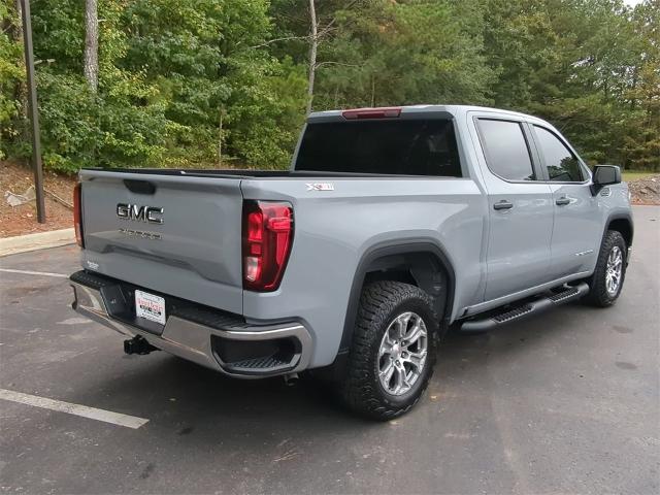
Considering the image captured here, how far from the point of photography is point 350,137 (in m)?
4.57

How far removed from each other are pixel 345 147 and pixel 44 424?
2854mm

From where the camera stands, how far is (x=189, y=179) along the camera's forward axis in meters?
2.82

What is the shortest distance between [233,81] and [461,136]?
602 inches

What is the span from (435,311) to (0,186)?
10543 mm

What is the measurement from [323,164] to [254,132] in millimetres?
14999

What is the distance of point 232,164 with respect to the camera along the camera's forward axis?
19.9m

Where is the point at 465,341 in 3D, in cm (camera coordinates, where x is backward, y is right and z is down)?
(-500, 118, 82)

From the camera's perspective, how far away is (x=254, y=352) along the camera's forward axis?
2.82 meters

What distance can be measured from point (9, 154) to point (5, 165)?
25 cm

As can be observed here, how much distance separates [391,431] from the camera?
131 inches

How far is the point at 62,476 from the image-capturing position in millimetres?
2834

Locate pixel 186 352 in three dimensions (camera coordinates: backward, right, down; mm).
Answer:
(-2896, -724, 527)

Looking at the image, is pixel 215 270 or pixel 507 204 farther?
pixel 507 204

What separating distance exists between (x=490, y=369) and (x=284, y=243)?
2354 mm

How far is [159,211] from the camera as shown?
3.05 metres

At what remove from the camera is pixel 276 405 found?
367 cm

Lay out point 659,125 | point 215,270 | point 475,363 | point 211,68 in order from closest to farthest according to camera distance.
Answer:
point 215,270 < point 475,363 < point 211,68 < point 659,125

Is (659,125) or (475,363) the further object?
(659,125)

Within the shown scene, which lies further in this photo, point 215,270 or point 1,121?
point 1,121

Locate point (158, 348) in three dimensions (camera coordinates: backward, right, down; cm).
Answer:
(-327, -98, 57)

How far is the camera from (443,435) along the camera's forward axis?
3285 mm

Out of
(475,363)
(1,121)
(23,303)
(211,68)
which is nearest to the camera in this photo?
(475,363)
